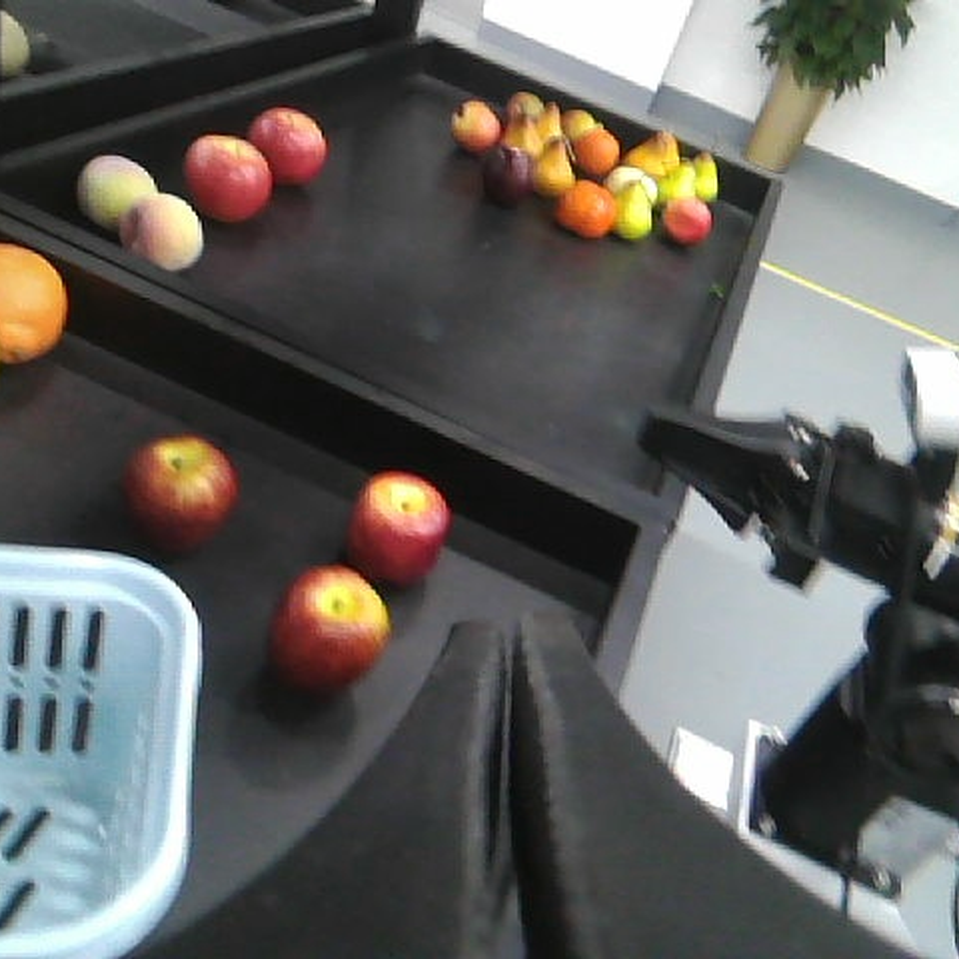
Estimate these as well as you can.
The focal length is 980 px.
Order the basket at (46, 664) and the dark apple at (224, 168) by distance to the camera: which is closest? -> basket
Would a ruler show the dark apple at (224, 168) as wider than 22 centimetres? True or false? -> False.
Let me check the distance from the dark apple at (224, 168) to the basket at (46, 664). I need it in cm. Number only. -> 74.8
